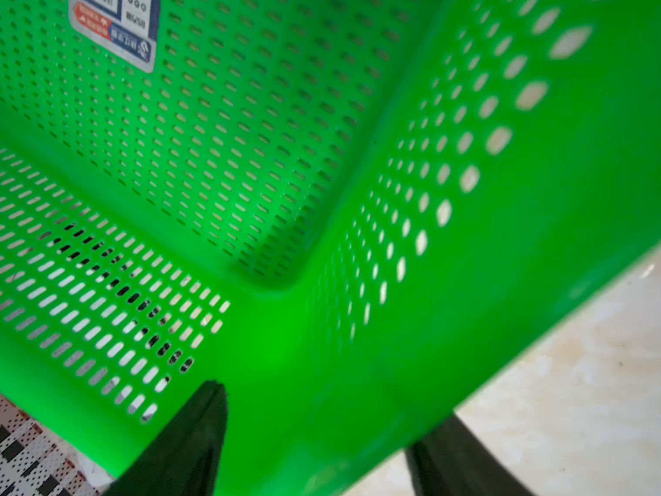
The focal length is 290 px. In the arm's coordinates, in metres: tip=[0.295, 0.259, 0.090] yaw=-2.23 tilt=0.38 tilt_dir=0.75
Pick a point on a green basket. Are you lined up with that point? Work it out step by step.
Green basket: pixel (311, 218)
Going straight down, the gripper lands at: (360, 278)
Error right in the image ≈ -0.028 m
Error up in the image ≈ 0.030 m
Image right, in the arm's axes = (cos(yaw), sin(yaw)) = (cos(-2.23), sin(-2.23)) = (-0.612, -0.790)
Image up, in the arm's axes = (-sin(yaw), cos(yaw)) = (0.790, -0.612)
Move = error right · image right + error up · image up = -0.028 · (-0.612, -0.790) + 0.030 · (0.790, -0.612) = (0.041, 0.004) m
Goal = tip + move = (0.295, 0.259) + (0.041, 0.004) = (0.336, 0.263) m
Distance to move = √(0.041² + 0.004²) = 0.041 m
Lined up (within 0.02 m)? 0.041 ≥ 0.02, so no
